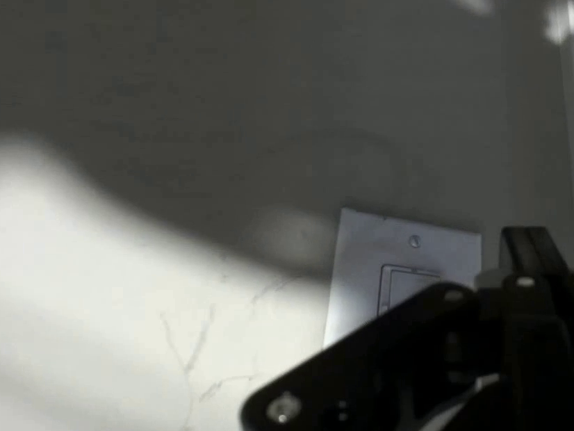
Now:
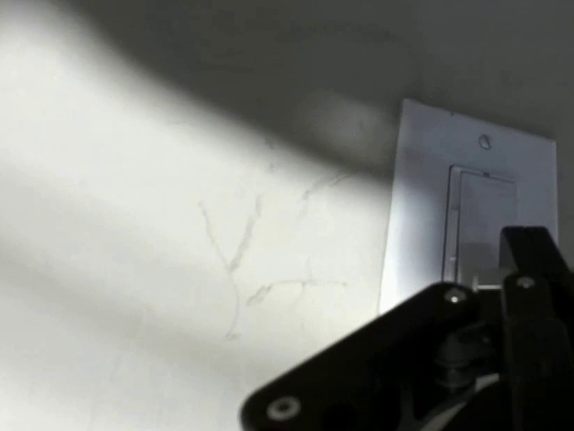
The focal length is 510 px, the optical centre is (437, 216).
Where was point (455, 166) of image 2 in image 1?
[386, 265]
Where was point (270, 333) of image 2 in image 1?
[219, 425]
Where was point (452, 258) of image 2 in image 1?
hidden
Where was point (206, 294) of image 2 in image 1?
[164, 394]
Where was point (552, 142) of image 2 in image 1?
[478, 236]
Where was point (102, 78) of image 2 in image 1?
[81, 213]
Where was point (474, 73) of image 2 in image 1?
[408, 178]
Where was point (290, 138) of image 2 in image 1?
[241, 251]
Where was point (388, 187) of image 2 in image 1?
[327, 288]
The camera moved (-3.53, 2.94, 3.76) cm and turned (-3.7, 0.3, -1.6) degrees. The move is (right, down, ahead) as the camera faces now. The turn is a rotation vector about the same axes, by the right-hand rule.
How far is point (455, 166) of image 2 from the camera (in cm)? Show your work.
In image 1: (386, 265)
Lens distortion: small
Corrected for the turn = (386, 265) rotated by (3.7, -0.3, 1.6) degrees = (383, 230)
Shift in x = 383 - 455 = -72 px
Pixels from centre = 383 - 437 = -54 px
Depth = (focal length · move right - pixels from centre · move ahead) / shift = (510 · (-3.53) - (-54) · 3.76) / (-72) = (-1800.3 - (-203.04)) / (-72) = -1597.26 / (-72) = 22.2 cm
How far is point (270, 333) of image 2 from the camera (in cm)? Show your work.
In image 1: (219, 425)
Lens distortion: small
Corrected for the turn = (219, 425) rotated by (3.7, -0.3, 1.6) degrees = (216, 382)
Shift in x = 216 - 270 = -54 px
Pixels from centre = 216 - 437 = -221 px
Depth = (focal length · move right - pixels from centre · move ahead) / shift = (510 · (-3.53) - (-221) · 3.76) / (-54) = (-1800.3 - (-830.96)) / (-54) = -969.34 / (-54) = 18.0 cm
